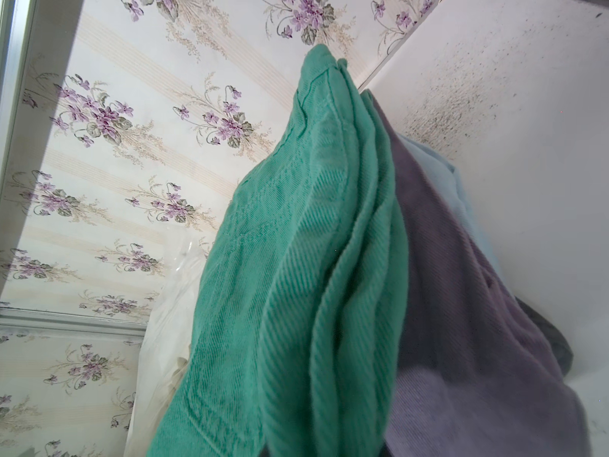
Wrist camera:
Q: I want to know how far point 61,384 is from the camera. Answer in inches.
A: 29 in
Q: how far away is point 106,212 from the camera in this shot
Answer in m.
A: 0.58 m
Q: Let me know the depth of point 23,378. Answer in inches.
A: 28 in
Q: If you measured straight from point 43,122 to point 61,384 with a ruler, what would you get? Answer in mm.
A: 670 mm
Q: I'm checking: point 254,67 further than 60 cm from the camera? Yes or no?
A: No
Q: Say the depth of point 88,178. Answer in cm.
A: 52 cm
